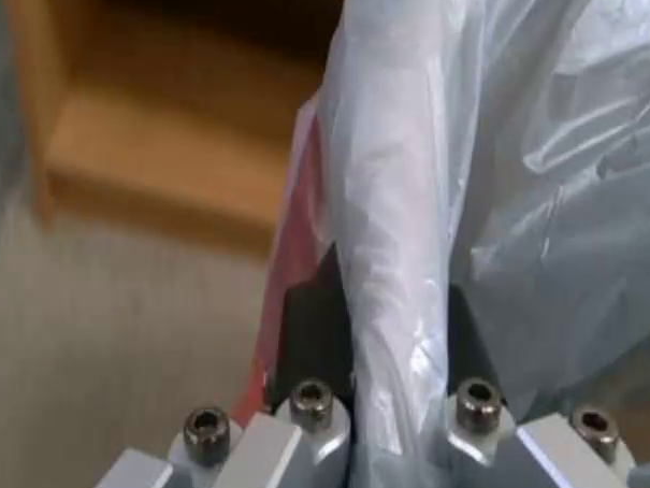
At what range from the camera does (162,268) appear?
1.659 feet

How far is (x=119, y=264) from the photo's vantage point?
1.620 ft

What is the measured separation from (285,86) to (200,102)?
0.103m

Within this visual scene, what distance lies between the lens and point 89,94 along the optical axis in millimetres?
497

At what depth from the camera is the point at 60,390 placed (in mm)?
425

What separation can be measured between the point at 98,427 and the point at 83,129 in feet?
0.659

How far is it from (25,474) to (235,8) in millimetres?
441

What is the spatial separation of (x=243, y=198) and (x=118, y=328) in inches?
5.62

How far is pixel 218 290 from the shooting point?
51.3 centimetres

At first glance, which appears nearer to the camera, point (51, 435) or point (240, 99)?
point (51, 435)

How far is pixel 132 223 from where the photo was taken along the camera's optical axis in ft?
1.657

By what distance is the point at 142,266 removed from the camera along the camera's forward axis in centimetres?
50.1

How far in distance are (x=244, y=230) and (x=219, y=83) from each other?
13.9 cm

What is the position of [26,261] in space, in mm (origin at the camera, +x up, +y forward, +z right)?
(-12, 468, -270)

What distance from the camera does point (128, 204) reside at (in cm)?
48.6

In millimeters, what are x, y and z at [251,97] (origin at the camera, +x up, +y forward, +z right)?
(118, 567, -78)

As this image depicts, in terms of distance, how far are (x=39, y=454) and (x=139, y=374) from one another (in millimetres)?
88

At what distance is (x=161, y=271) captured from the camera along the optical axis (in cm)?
50.3

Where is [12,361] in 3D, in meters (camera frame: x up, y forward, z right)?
(-0.073, 0.425, -0.258)
